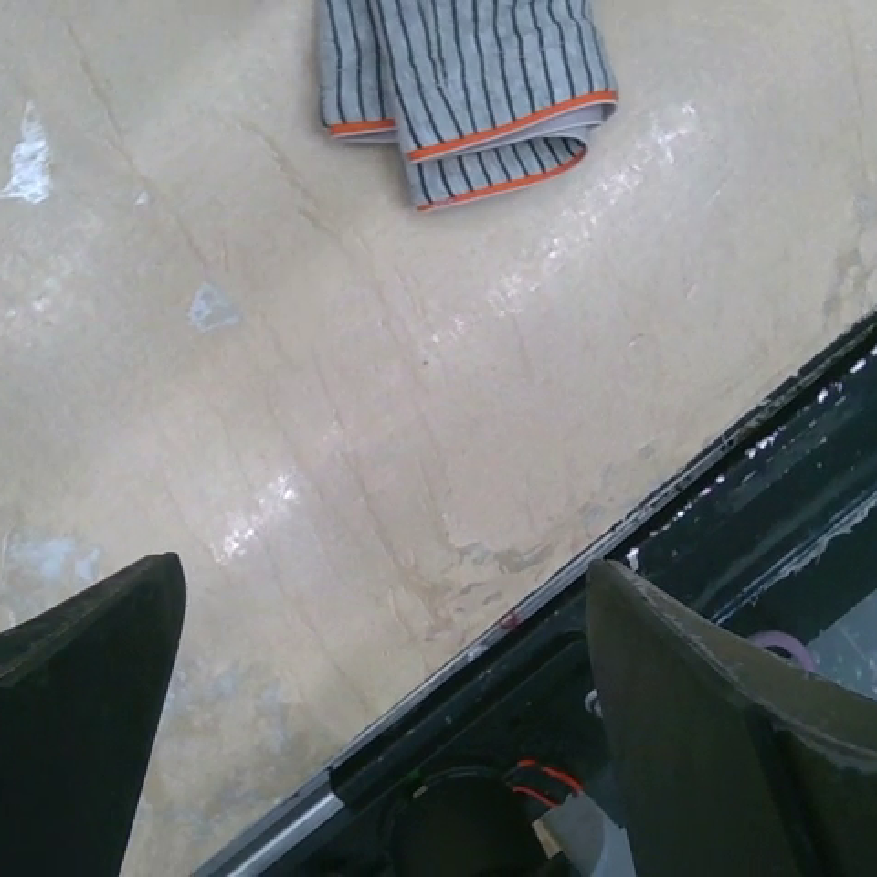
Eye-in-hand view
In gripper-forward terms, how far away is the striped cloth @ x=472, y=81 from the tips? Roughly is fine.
Counting only the direction the gripper points, the striped cloth @ x=472, y=81 is ahead of the jaw tips by 168 millimeters.

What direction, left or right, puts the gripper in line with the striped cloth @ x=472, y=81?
The striped cloth @ x=472, y=81 is positioned to the gripper's right.

